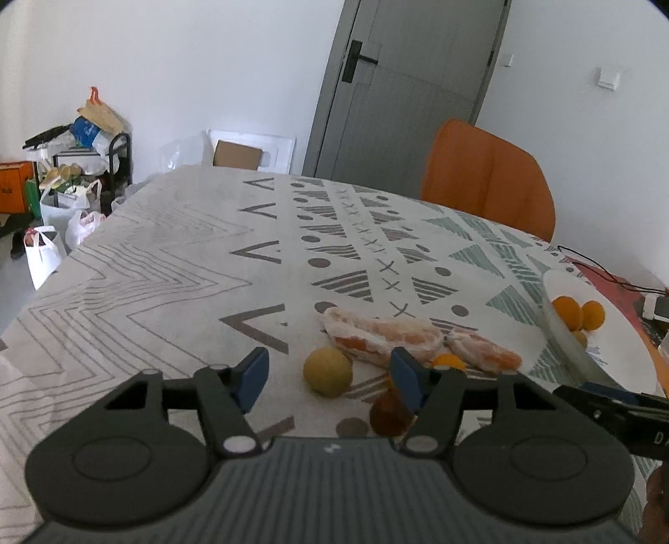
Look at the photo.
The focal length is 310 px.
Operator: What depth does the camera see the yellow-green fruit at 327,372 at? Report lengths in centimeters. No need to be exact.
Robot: 16
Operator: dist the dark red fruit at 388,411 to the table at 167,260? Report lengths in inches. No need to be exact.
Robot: 8
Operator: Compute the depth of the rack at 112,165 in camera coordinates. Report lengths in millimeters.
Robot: 1218
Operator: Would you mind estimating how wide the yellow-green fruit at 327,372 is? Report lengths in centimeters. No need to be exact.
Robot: 3
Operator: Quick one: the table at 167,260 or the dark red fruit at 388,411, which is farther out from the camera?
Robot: table
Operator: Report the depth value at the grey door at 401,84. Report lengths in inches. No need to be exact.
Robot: 53
